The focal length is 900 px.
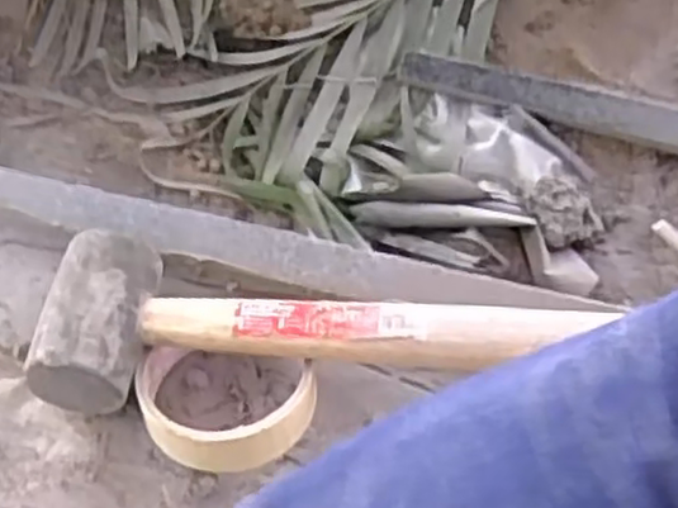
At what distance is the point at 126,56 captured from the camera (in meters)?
0.71

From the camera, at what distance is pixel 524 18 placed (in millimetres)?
688

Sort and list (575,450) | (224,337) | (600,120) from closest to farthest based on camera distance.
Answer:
(575,450) → (224,337) → (600,120)

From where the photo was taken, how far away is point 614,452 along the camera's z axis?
0.708 feet

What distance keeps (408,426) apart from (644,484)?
63mm

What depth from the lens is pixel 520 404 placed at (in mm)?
230

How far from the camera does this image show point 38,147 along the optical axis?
0.65m

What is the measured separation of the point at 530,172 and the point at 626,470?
46.1cm

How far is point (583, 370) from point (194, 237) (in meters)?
0.28

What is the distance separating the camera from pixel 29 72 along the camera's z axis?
2.193ft

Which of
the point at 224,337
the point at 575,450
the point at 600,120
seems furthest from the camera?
the point at 600,120

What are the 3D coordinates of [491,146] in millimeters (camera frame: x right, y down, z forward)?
(110, -79, 663)

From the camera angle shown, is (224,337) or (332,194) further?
(332,194)

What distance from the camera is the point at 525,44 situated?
687 mm

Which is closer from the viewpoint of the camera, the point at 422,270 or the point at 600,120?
the point at 422,270

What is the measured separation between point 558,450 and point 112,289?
0.845 feet

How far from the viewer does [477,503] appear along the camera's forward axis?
0.747ft

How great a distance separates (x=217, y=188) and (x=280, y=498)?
41.4 cm

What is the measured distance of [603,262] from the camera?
63.6cm

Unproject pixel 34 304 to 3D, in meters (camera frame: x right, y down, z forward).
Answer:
(-0.162, 0.027, 0.470)

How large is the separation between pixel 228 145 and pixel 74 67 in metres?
0.14

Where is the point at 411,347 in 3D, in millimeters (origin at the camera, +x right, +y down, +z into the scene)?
(31, 41, 405)

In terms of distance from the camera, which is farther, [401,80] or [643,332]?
[401,80]
